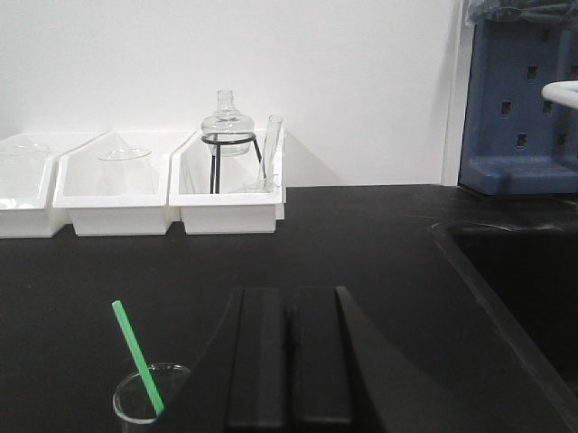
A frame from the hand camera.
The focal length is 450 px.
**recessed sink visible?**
Yep.

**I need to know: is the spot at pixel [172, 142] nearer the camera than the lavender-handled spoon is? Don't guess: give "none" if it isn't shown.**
none

